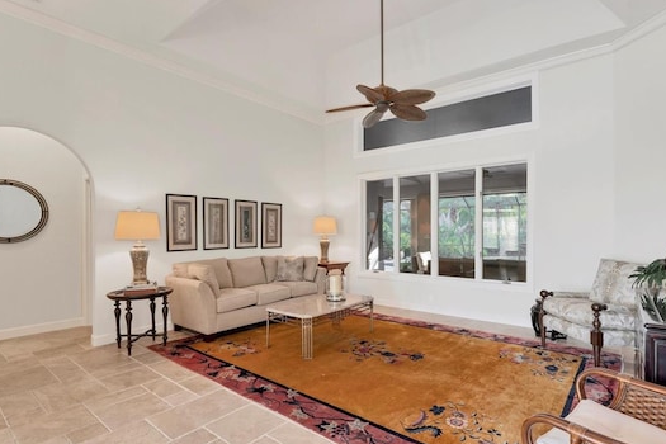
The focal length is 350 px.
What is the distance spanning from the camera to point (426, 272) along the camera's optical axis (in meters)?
5.79

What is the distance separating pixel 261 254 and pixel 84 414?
3640mm

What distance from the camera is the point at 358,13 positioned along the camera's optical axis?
5031mm

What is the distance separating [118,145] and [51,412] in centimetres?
304

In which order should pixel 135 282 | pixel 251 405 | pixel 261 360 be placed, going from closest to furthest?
pixel 251 405 < pixel 261 360 < pixel 135 282

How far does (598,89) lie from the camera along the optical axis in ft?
13.9

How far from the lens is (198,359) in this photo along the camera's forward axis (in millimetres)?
3682

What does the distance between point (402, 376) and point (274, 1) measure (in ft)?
16.0

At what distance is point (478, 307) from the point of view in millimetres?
5093

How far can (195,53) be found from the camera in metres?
4.92

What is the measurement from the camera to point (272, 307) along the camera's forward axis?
13.1ft

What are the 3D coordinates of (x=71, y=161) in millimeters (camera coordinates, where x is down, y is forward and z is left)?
(-841, 5151, 3667)

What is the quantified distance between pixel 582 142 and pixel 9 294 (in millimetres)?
7424

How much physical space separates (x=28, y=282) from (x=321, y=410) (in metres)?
4.39

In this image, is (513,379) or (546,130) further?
(546,130)

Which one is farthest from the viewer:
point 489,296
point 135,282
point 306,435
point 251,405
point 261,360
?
point 489,296

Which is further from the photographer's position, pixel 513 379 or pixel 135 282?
pixel 135 282

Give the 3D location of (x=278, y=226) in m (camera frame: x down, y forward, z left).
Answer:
(0.09, 6.34, 0.96)

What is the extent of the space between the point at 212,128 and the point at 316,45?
2271 mm

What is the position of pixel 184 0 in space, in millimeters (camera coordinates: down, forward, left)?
(-2369, 3896, 1580)

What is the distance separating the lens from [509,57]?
15.0ft

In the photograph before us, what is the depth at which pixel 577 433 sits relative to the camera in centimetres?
121

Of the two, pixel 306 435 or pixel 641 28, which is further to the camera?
pixel 641 28
